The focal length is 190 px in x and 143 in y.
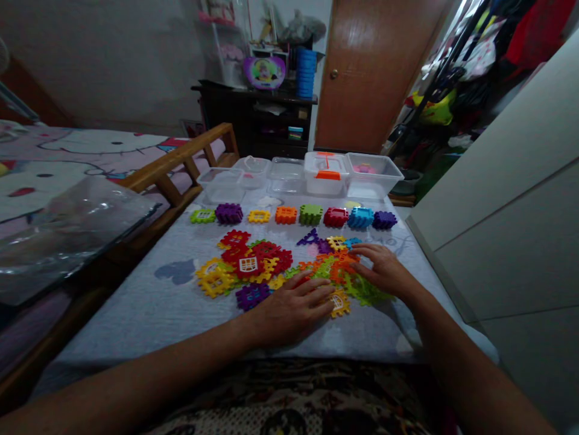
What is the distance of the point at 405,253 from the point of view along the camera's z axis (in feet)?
1.383

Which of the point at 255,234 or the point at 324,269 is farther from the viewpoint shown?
the point at 255,234

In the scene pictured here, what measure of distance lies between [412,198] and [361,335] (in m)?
1.449

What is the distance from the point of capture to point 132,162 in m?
0.872

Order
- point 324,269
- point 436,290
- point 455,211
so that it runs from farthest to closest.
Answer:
point 436,290
point 455,211
point 324,269

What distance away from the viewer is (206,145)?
2.551ft

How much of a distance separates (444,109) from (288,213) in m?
1.650

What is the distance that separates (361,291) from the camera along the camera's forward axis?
34.5 centimetres

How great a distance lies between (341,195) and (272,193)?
8.93 inches

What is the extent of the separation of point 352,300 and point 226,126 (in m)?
1.056

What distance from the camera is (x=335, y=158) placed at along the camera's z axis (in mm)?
638

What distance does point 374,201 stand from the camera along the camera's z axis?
0.586 metres

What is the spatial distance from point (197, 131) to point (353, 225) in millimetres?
2639

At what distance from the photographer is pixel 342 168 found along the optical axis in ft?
1.862

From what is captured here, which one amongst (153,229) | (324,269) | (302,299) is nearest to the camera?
(302,299)

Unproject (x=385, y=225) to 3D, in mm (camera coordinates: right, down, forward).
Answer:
(255, 30, 466)

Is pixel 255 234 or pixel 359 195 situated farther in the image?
pixel 359 195

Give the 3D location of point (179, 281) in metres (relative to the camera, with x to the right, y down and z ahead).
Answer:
(-0.195, 0.154, 0.379)

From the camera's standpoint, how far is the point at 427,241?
3.252ft

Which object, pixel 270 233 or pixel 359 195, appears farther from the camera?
pixel 359 195

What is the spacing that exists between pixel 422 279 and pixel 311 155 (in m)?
1.013

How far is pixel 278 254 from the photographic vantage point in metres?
0.406

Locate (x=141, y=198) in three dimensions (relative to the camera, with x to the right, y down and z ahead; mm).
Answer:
(-335, -59, 493)
